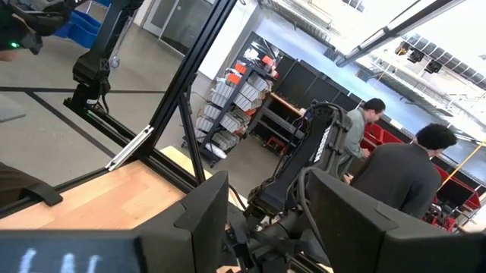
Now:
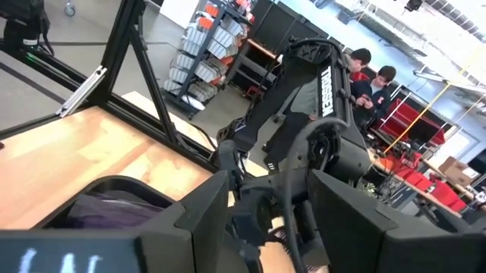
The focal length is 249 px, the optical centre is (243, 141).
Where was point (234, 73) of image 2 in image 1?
[256, 123]
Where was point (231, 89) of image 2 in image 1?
[252, 139]
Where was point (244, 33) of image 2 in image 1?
[268, 89]
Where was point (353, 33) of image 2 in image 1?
[373, 90]
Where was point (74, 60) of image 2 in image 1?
[112, 106]
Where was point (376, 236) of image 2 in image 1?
on the gripper
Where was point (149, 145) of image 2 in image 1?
hidden
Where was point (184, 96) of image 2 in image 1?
[207, 144]
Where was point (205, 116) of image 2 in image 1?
[226, 164]
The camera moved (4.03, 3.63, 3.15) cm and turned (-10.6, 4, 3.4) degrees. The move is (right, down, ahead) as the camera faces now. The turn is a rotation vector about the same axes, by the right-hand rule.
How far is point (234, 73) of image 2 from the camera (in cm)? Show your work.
Match in image 1: (256, 123)
Lens distortion: small
With the camera's turn undone = (256, 123) rotated by (10.6, -4, -3.4) degrees = (236, 75)
Parallax in x = 236 − 234 = 2 px, too small to triangulate
Depth by eye ≈ 392.4 cm
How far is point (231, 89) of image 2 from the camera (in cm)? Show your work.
Match in image 1: (252, 139)
Lens distortion: small
With the camera's turn undone = (252, 139) rotated by (10.6, -4, -3.4) degrees = (233, 92)
Parallax in y = 92 − 89 = 3 px, too small to triangulate
Depth by eye ≈ 426.5 cm
